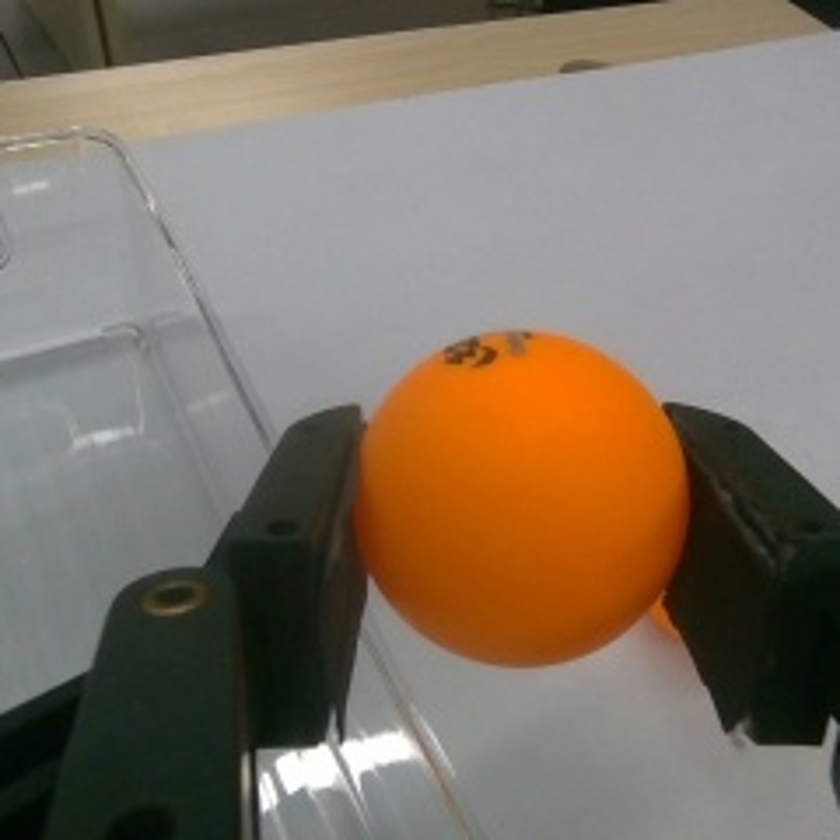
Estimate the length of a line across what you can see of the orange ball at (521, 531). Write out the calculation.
Physical size ≈ 3.3 cm
Endpoints: (521, 334), (521, 663)
Size in pixels = 663 − 334 = 329 px
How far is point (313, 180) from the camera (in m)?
0.336
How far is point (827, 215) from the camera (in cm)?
38.5
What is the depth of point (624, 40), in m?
0.518
